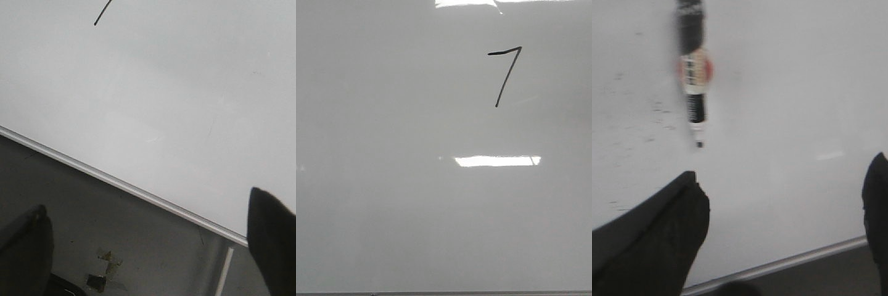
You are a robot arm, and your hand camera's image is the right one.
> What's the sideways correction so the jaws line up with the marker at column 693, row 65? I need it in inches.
Left by 2.8 inches
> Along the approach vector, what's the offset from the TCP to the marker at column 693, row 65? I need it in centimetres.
17.3 centimetres
